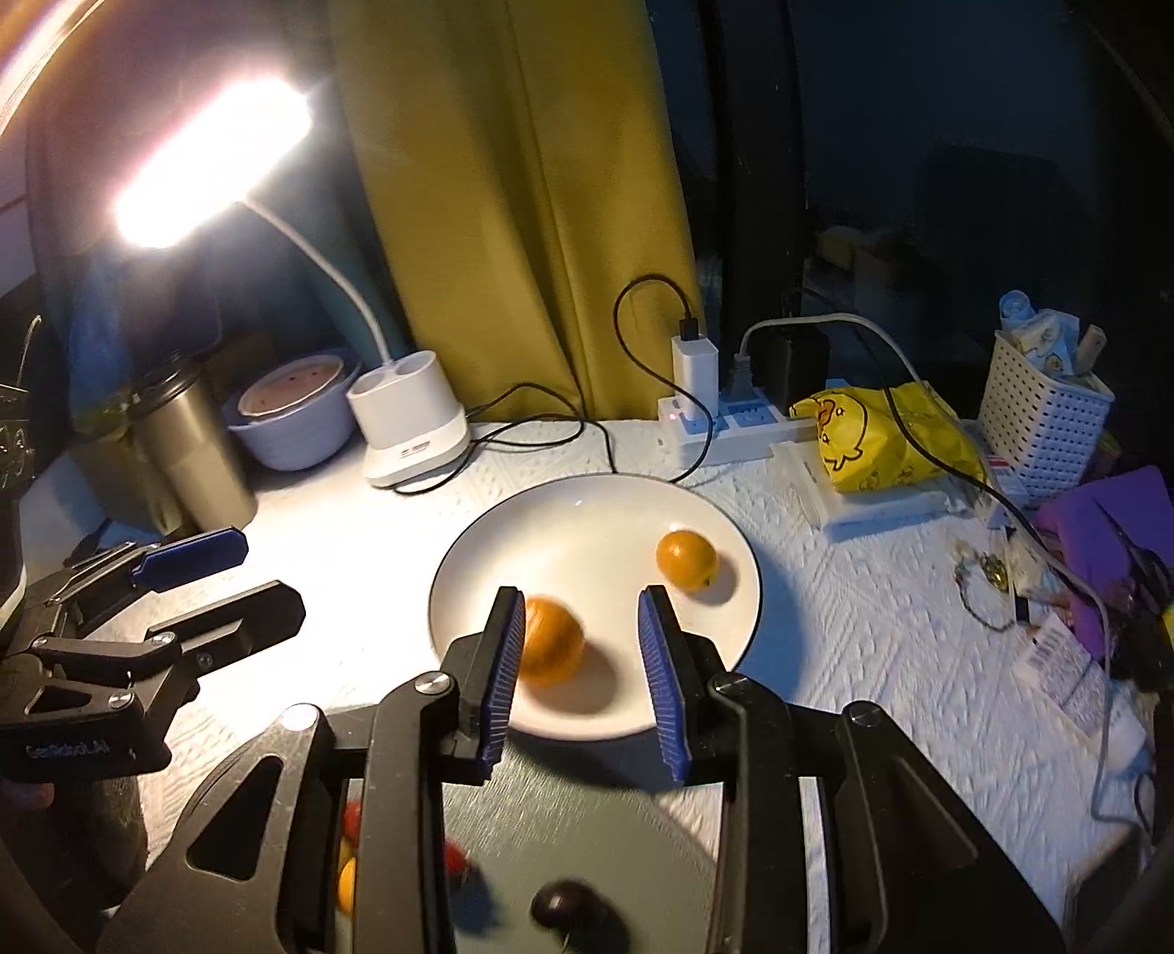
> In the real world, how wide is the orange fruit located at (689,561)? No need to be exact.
29 mm.
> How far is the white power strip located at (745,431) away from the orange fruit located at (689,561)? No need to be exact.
143 mm.
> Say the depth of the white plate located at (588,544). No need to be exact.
284 mm.
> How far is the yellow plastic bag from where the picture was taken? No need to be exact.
250 mm.
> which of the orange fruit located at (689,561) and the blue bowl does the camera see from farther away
The blue bowl.
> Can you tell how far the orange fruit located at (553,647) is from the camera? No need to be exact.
194 mm.
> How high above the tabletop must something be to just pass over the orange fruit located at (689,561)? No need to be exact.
34 mm.
